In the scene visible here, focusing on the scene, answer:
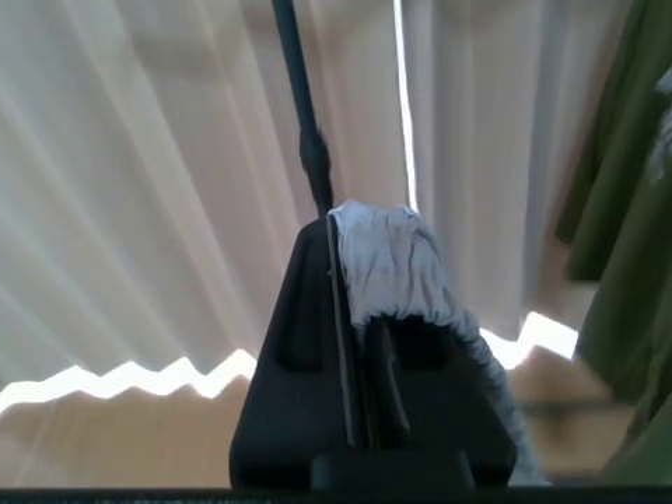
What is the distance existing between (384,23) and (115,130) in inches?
19.14

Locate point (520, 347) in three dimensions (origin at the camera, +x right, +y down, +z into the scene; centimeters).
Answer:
(47.5, 24.9, 120.5)

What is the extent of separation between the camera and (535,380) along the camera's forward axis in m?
1.141

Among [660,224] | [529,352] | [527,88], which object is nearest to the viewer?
[660,224]

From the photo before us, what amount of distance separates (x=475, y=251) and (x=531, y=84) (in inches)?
14.83

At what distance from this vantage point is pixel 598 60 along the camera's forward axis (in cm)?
72.3

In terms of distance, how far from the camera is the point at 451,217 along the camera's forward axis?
3.040 feet

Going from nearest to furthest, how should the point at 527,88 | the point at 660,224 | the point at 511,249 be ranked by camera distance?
the point at 660,224
the point at 527,88
the point at 511,249

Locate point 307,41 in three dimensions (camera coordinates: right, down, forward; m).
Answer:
(-0.045, -0.321, 0.687)

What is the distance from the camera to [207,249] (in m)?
0.953

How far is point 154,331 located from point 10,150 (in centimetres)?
54.0

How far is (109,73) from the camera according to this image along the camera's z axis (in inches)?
27.13

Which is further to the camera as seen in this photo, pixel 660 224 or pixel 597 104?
pixel 597 104

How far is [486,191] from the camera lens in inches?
35.22

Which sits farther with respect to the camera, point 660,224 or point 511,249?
point 511,249

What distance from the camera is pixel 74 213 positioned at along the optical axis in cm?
86.9

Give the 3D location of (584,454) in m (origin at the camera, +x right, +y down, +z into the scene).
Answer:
(0.536, 0.439, 1.007)

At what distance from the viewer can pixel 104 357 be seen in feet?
4.023

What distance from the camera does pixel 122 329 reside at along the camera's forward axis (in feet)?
3.724

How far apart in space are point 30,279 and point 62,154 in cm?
40.0

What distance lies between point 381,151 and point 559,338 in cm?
74.5

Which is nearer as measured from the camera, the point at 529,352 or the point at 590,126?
the point at 590,126

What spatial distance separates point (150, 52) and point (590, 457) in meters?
1.158
